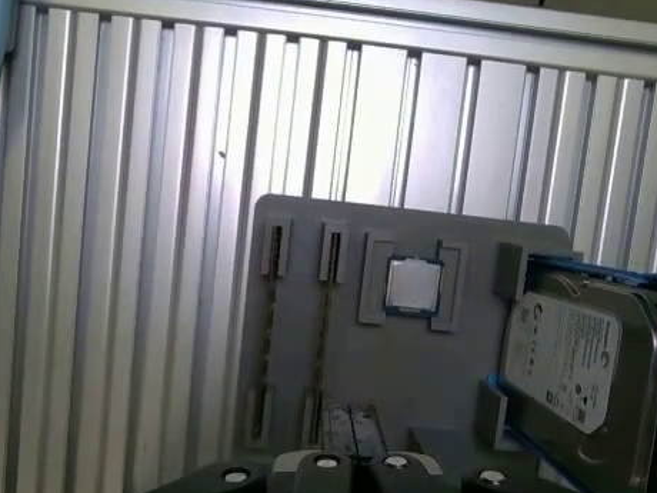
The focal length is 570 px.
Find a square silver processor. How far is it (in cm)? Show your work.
Pixel: (414, 277)
Opposite edges: (410, 314), (416, 257)
Span in the image = √((416 - 410)² + (314 - 257)²) = 57 px
True span ≈ 3.7 cm
Depth = focal length × true span / span in the image = 570 × 3.7 / 57 = 37.0 cm
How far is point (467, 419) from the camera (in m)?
0.377
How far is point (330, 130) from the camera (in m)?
0.365
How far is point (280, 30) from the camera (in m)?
0.357
